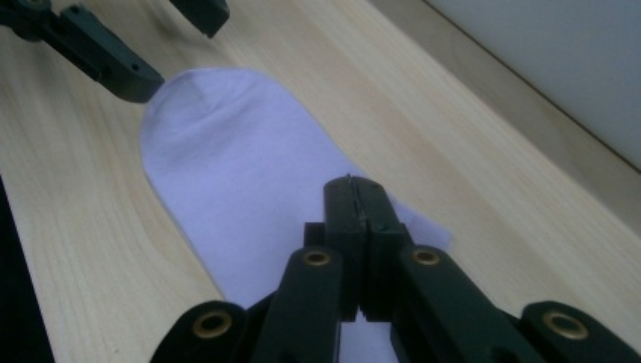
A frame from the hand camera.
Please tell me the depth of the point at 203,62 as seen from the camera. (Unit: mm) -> about 194 mm
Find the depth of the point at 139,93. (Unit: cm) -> about 14.6 cm
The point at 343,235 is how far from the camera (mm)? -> about 64 mm
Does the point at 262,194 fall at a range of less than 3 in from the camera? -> no
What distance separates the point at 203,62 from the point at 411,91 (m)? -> about 0.123 m
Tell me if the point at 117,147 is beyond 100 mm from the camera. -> yes
